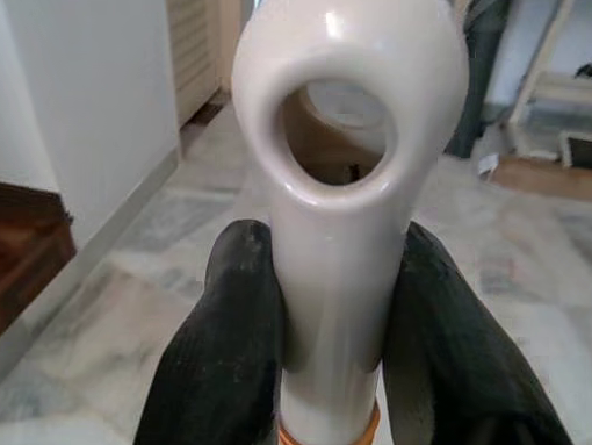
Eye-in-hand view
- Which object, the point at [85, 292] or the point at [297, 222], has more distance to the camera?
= point at [85, 292]
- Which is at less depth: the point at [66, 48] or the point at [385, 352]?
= point at [385, 352]
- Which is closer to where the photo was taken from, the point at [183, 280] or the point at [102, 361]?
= point at [102, 361]
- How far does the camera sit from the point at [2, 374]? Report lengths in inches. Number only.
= 34.1
